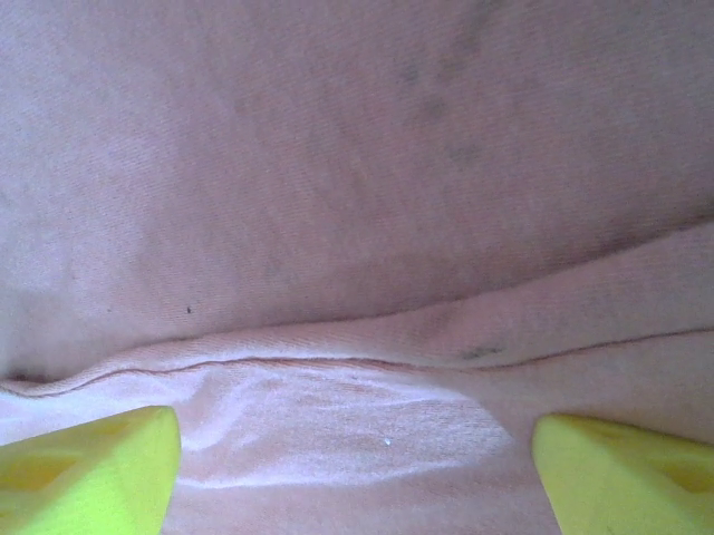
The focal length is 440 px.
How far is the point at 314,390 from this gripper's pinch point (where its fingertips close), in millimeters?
19

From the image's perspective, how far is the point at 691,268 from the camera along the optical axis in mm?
62

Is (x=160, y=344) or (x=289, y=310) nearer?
(x=289, y=310)

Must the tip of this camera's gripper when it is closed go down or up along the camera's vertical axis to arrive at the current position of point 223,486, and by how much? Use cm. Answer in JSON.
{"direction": "down", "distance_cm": 4.4}

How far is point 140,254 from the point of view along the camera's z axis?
0.353 ft

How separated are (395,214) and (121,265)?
0.08m

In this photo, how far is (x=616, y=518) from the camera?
68 millimetres

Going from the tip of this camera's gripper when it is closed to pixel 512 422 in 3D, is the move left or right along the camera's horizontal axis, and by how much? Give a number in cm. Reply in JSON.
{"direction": "right", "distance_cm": 3.1}

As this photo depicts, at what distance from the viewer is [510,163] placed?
0.06 m

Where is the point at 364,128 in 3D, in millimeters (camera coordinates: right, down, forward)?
(0, -22, 70)

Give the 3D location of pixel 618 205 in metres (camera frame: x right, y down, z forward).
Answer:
(0.037, -0.008, 0.062)

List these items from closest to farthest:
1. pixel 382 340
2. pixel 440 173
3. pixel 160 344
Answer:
pixel 440 173, pixel 382 340, pixel 160 344

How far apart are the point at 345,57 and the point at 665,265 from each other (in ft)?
0.18

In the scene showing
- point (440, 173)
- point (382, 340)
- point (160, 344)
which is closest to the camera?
point (440, 173)

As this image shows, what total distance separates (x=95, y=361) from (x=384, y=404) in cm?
10.6

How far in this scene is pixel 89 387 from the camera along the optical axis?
140 mm

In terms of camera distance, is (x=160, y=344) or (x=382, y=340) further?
(x=160, y=344)

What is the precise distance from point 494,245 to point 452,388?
3.5cm

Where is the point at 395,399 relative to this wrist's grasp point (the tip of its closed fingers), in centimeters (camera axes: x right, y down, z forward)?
(0.7, -0.4, 0.6)

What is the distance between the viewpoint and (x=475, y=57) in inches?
2.30

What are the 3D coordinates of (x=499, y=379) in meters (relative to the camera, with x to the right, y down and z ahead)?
(0.027, 0.023, 0.086)

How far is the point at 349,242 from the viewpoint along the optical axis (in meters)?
0.08

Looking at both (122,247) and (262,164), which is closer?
(262,164)

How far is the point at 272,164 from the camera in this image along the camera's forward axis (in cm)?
8.0

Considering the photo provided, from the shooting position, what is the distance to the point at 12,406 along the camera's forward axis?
6.31 inches

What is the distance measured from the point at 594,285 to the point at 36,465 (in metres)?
0.10

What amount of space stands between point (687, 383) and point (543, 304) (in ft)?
0.09
